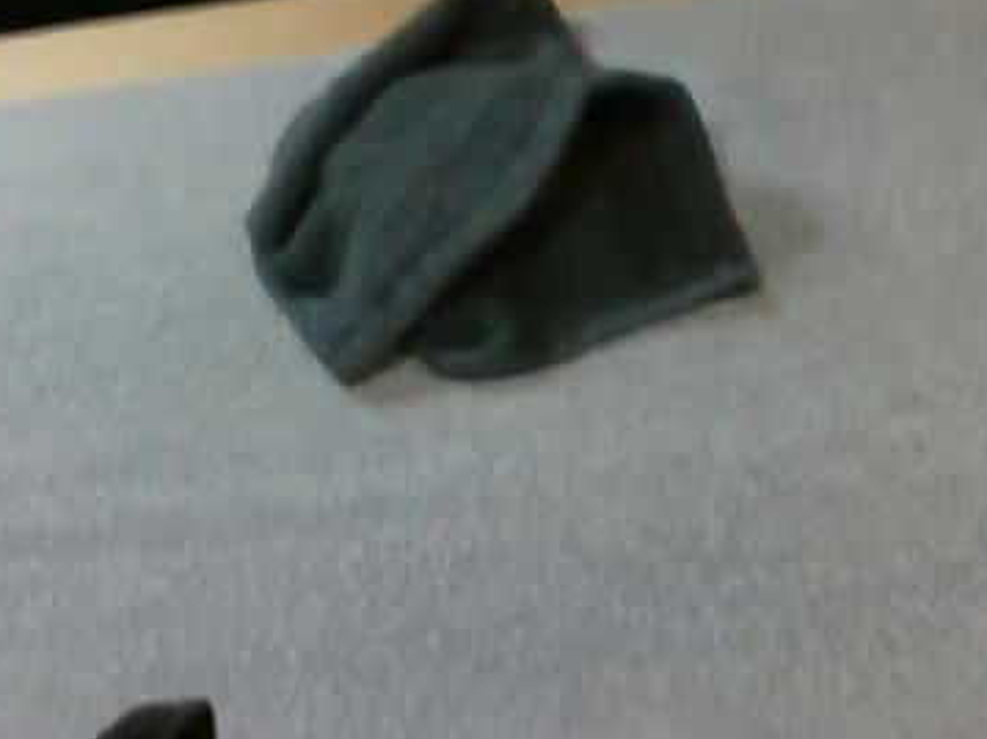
The width of the cloth at pixel (492,205) is 17 cm.
The z-distance from the camera to the cloth at pixel (492,205) is 60 cm.
